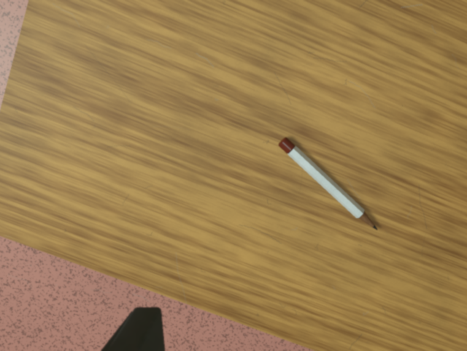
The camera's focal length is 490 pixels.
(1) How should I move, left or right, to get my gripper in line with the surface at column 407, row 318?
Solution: right
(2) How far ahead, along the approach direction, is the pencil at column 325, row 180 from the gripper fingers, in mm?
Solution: 249
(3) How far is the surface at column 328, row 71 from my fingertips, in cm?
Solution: 26.6
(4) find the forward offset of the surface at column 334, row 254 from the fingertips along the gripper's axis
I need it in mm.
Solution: 258
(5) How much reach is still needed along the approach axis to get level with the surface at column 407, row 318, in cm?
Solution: 25.8
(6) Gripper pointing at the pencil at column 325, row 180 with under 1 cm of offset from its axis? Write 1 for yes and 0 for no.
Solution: 0
